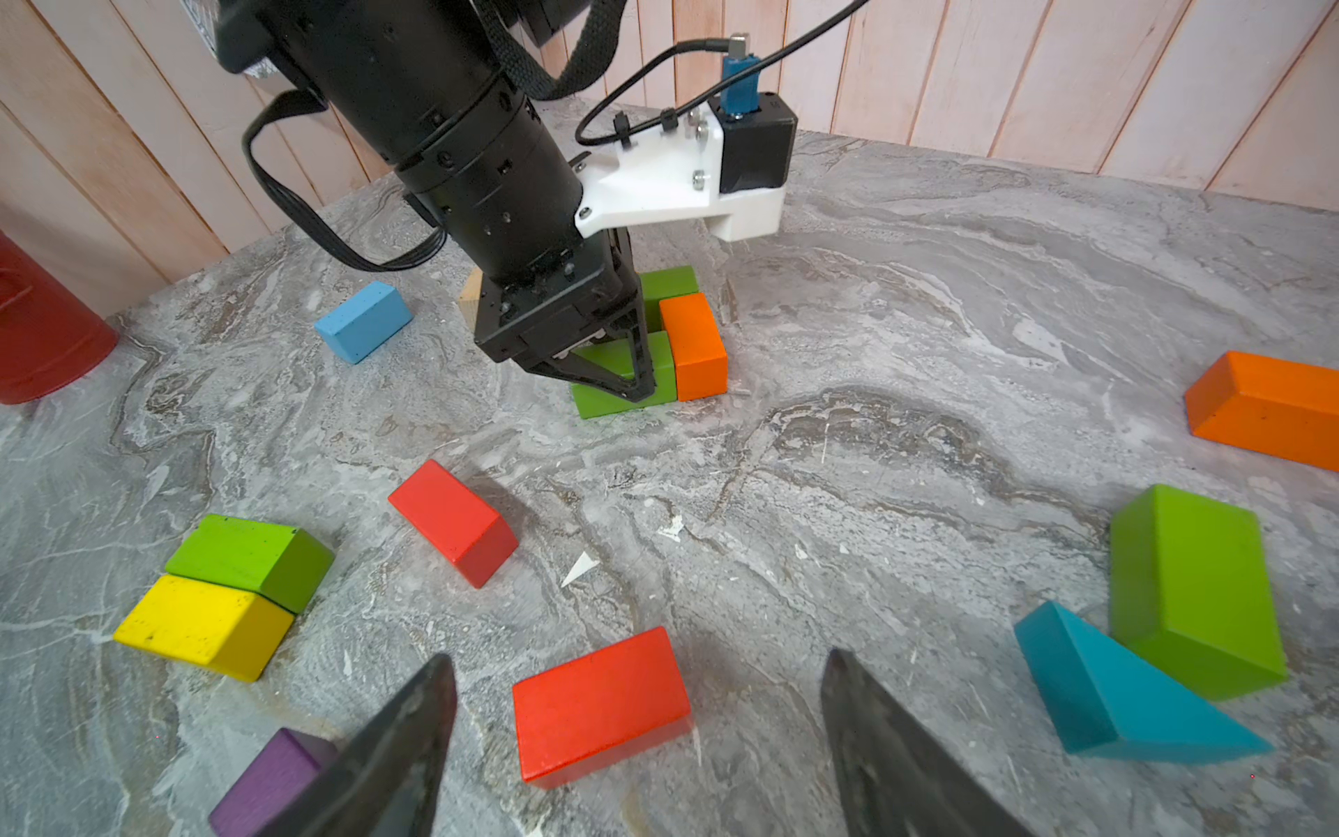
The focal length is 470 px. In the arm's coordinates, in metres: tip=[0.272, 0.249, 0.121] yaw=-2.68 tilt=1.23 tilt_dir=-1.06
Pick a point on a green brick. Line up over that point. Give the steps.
Green brick: pixel (1196, 624)
Going straight down, the gripper lands at: (685, 775)
Error right in the picture: about 0.173 m
Error up in the picture: about 0.032 m
Picture right, in the arm's axes = (cos(yaw), sin(yaw)) = (cos(-2.68), sin(-2.68)) = (-0.895, -0.445)
Picture up, in the arm's axes = (-sin(yaw), cos(yaw)) = (0.445, -0.895)
Move = error right * picture right + error up * picture up = 0.173 * (-0.895, -0.445) + 0.032 * (0.445, -0.895) = (-0.141, -0.106) m
New position = tip + move = (0.272, 0.249) + (-0.141, -0.106) = (0.131, 0.143) m
Distance to move = sqrt((-0.141)^2 + (-0.106)^2) = 0.176 m
Lined up before the move (within 0.02 m)? 0.176 >= 0.02, so no
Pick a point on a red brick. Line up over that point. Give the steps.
Red brick: pixel (600, 704)
Going straight down, the gripper lands at: (685, 775)
Error right in the picture: about -0.026 m
Error up in the picture: about 0.015 m
Picture right, in the arm's axes = (cos(yaw), sin(yaw)) = (cos(-2.68), sin(-2.68)) = (-0.895, -0.445)
Picture up, in the arm's axes = (-sin(yaw), cos(yaw)) = (0.445, -0.895)
Move = error right * picture right + error up * picture up = -0.026 * (-0.895, -0.445) + 0.015 * (0.445, -0.895) = (0.030, -0.002) m
New position = tip + move = (0.272, 0.249) + (0.030, -0.002) = (0.302, 0.247) m
Distance to move = sqrt(0.030^2 + (-0.002)^2) = 0.030 m
Lined up before the move (within 0.02 m)? 0.030 >= 0.02, so no
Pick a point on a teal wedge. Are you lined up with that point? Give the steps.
Teal wedge: pixel (1116, 696)
Going straight down, the gripper lands at: (685, 775)
Error right in the picture: about 0.137 m
Error up in the picture: about 0.013 m
Picture right, in the arm's axes = (cos(yaw), sin(yaw)) = (cos(-2.68), sin(-2.68)) = (-0.895, -0.445)
Picture up, in the arm's axes = (-sin(yaw), cos(yaw)) = (0.445, -0.895)
Move = error right * picture right + error up * picture up = 0.137 * (-0.895, -0.445) + 0.013 * (0.445, -0.895) = (-0.117, -0.073) m
New position = tip + move = (0.272, 0.249) + (-0.117, -0.073) = (0.155, 0.176) m
Distance to move = sqrt((-0.117)^2 + (-0.073)^2) = 0.138 m
Lined up (within 0.02 m)? 0.138 >= 0.02, so no
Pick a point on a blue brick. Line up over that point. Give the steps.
Blue brick: pixel (363, 329)
Going straight down, the gripper lands at: (685, 775)
Error right in the picture: about -0.222 m
Error up in the picture: about 0.252 m
Picture right, in the arm's axes = (cos(yaw), sin(yaw)) = (cos(-2.68), sin(-2.68)) = (-0.895, -0.445)
Picture up, in the arm's axes = (-sin(yaw), cos(yaw)) = (0.445, -0.895)
Move = error right * picture right + error up * picture up = -0.222 * (-0.895, -0.445) + 0.252 * (0.445, -0.895) = (0.311, -0.127) m
New position = tip + move = (0.272, 0.249) + (0.311, -0.127) = (0.583, 0.122) m
Distance to move = sqrt(0.311^2 + (-0.127)^2) = 0.336 m
Lined up before the move (within 0.02 m)? 0.336 >= 0.02, so no
